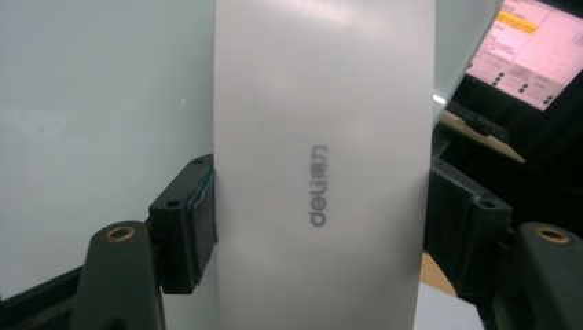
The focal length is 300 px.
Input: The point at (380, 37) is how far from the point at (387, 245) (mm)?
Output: The distance of the point at (387, 245) from the point at (380, 37) is about 61mm.
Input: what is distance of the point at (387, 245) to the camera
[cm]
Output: The distance from the camera to the point at (387, 245) is 9.2cm.
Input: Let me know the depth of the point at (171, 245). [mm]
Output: In this image, the depth of the point at (171, 245) is roughly 72mm.
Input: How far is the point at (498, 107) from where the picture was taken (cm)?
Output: The z-distance from the camera to the point at (498, 107) is 137.3cm.
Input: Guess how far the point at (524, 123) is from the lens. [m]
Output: The point at (524, 123) is at a depth of 1.349m.
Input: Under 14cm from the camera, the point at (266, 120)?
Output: yes
